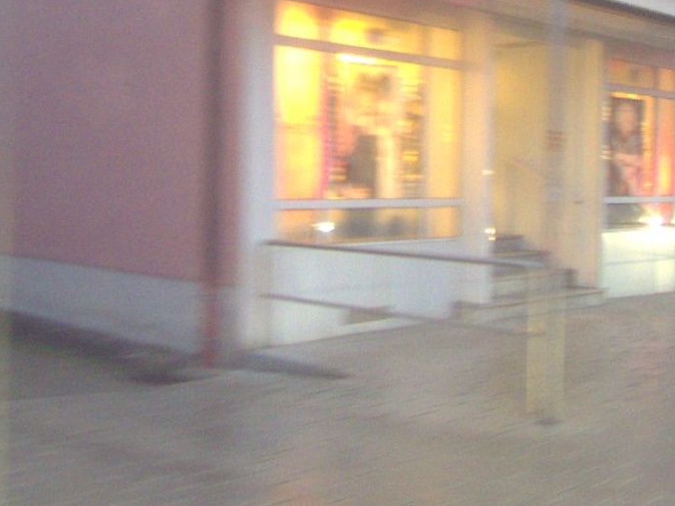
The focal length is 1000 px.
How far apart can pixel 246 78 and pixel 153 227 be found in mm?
1702

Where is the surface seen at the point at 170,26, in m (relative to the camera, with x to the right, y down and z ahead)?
(-1.48, -1.94, 8.68)

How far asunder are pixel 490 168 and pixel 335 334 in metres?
2.55

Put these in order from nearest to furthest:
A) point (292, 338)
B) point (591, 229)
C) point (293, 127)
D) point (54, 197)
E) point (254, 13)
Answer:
point (254, 13)
point (292, 338)
point (293, 127)
point (54, 197)
point (591, 229)

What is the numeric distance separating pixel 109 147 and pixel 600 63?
19.8 ft

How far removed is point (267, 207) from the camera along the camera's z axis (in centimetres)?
832

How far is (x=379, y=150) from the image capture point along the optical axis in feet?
31.2

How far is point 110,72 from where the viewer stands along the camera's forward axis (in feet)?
30.3

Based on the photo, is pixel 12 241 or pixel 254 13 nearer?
pixel 254 13

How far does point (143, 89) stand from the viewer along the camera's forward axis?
8.96 meters

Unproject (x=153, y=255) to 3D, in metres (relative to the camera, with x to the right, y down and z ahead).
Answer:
(-1.66, 0.02, 8.95)

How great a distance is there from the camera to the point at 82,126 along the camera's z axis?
9605 mm

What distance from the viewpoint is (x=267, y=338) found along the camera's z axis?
8.25m

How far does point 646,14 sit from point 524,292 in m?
3.25

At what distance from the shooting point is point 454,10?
10.2 meters

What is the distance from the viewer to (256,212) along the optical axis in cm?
823

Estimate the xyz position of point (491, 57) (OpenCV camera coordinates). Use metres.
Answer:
(1.85, -2.33, 12.78)

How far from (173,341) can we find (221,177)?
5.13ft

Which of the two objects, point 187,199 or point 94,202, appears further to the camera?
point 94,202

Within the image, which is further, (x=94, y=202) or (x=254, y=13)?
(x=94, y=202)

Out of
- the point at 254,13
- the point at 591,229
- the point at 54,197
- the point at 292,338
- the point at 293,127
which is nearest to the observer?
the point at 254,13

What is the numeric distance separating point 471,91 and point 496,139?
2.53 m

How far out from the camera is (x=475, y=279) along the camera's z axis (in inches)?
415
